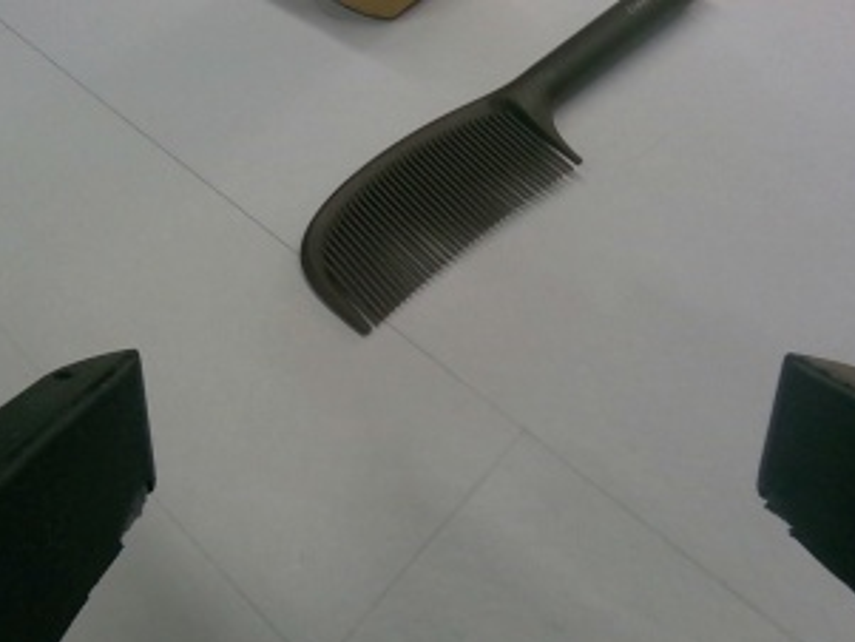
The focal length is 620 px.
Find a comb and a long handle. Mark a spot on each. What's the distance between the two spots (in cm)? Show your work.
Comb: at (487, 157), depth ≈ 23.3 cm
Long handle: at (549, 80), depth ≈ 23.8 cm
Gap across the image ≈ 4.0 cm
Depth gap = 23.8 - 23.3 = 0.5 cm
Total distance = sqrt(gap across the image^2 + depth gap^2) = sqrt(4.0^2 + 0.5^2) = 4.0 cm
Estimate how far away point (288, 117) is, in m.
0.256
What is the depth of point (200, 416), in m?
0.204
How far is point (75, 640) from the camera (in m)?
0.177
